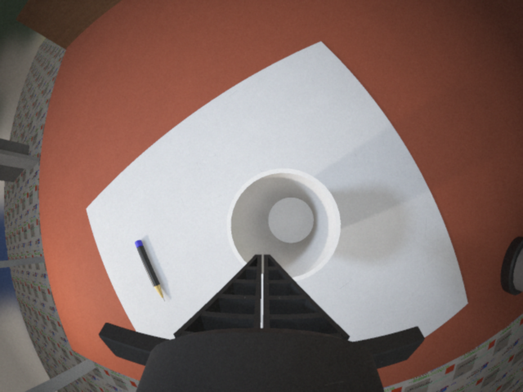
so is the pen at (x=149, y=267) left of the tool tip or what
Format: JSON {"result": true}
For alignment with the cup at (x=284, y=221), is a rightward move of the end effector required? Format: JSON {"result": true}
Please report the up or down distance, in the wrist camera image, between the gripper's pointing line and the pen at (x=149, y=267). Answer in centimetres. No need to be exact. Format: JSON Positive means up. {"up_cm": -12}
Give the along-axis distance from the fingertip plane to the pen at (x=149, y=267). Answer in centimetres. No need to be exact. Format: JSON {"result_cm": 13}
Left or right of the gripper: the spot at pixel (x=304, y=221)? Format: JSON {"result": "right"}
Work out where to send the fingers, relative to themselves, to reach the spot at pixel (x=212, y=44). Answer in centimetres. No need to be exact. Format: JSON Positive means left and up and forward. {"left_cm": 8, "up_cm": 18, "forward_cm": 26}
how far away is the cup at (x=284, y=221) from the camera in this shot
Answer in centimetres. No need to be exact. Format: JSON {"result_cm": 23}
